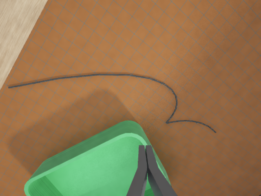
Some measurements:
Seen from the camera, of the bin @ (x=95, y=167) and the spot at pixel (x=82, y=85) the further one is the bin @ (x=95, y=167).
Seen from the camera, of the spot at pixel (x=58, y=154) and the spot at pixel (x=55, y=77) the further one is the spot at pixel (x=58, y=154).
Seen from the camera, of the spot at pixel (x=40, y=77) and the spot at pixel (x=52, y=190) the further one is the spot at pixel (x=52, y=190).
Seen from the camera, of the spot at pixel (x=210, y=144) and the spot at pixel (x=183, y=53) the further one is the spot at pixel (x=210, y=144).
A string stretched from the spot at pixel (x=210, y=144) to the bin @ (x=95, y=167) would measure 0.282 m.
